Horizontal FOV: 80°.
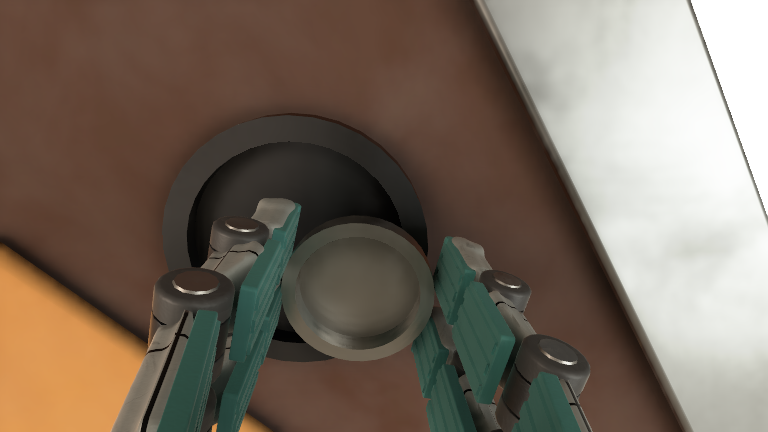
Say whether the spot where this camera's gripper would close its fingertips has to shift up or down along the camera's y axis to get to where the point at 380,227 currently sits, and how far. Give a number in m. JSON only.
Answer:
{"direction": "up", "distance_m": 0.026}

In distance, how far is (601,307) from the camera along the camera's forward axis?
0.19 m

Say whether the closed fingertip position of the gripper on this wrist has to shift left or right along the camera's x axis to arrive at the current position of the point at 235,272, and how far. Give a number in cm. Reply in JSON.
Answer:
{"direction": "left", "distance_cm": 2.6}

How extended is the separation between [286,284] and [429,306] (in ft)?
0.16

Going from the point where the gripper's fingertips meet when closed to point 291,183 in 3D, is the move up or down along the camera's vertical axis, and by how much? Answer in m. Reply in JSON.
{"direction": "up", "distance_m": 0.042}

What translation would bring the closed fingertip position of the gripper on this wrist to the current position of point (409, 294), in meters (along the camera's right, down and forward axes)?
(0.017, -0.001, 0.019)

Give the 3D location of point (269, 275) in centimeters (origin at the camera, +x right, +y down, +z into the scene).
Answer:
(-2.7, 1.4, 10.8)

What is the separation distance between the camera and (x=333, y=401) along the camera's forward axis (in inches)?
8.14

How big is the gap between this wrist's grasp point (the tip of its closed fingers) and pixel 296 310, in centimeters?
2.6

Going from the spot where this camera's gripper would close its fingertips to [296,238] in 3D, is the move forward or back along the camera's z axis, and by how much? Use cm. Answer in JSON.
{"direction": "forward", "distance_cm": 3.6}

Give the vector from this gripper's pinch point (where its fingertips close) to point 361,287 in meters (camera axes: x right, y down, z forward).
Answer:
(0.000, -0.004, 0.018)

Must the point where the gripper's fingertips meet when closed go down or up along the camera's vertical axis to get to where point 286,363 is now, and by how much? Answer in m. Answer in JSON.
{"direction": "down", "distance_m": 0.034}

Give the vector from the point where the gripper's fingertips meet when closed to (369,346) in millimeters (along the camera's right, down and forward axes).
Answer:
(3, 17, 18)

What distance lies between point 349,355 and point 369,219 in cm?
5.0

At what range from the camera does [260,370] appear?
201 millimetres

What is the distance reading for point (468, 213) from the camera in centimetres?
18.0

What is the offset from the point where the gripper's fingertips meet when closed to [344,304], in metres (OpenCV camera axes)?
(-0.006, 0.003, 0.020)

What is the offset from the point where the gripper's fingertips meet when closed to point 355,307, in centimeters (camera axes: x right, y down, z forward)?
(-0.2, 0.4, 2.1)

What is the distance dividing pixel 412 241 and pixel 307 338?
5.1cm

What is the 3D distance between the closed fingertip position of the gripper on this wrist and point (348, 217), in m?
0.03
